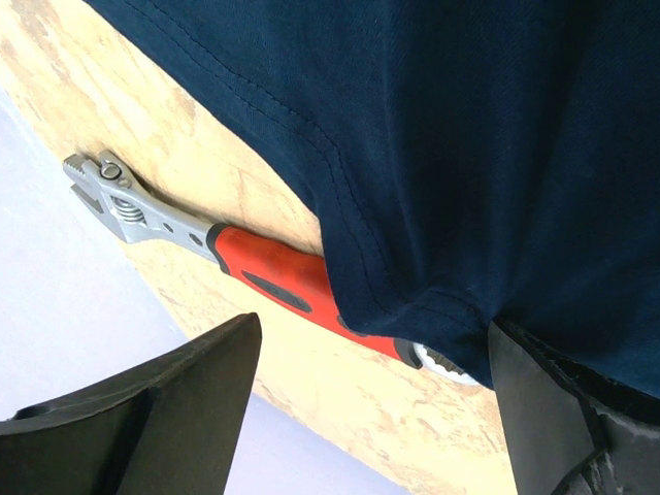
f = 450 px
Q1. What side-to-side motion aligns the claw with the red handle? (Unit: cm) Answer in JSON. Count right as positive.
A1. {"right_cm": -3.9}

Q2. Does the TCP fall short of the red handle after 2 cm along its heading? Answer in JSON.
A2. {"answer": true}

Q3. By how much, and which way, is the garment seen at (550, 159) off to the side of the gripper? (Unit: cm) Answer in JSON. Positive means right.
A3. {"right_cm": 3.9}

